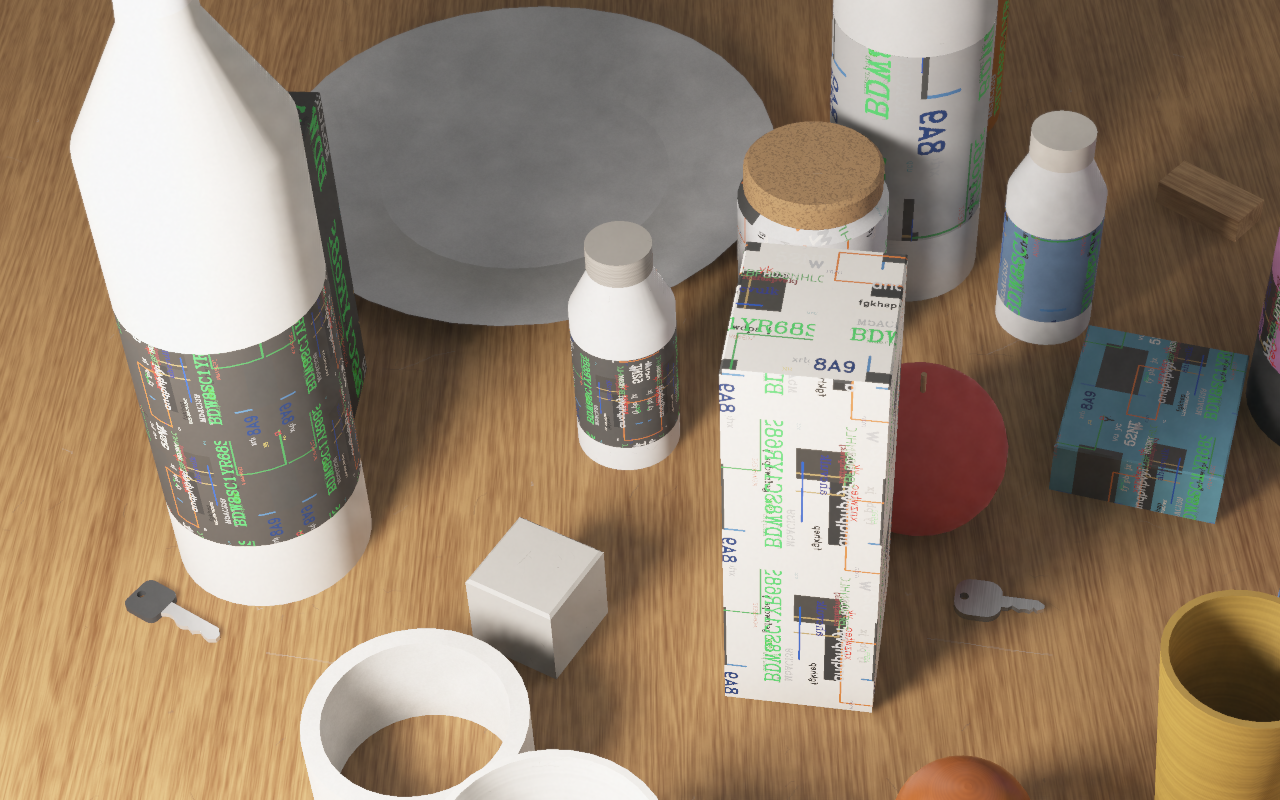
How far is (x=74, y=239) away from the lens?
1.188 meters

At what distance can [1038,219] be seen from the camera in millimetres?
1050

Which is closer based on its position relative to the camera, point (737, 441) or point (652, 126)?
point (737, 441)

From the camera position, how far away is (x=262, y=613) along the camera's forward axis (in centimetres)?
100.0

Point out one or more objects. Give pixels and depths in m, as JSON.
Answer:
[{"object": "plate", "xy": [530, 157], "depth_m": 1.216}]

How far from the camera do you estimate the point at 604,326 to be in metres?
0.995

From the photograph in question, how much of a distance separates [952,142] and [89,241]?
0.456 meters

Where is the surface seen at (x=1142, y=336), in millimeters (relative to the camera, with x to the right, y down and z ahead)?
(237, -30, 1062)

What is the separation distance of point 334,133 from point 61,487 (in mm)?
270

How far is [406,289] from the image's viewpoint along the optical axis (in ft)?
3.704

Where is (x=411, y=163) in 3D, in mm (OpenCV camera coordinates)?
(-123, -128, 1216)

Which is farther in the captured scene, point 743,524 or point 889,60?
point 889,60

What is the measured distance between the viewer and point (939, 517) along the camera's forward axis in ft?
3.219

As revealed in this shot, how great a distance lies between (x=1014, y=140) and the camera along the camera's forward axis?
121.7cm

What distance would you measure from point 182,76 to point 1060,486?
443 millimetres

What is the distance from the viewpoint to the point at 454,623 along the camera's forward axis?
39.06 inches

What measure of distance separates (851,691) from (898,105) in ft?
0.918
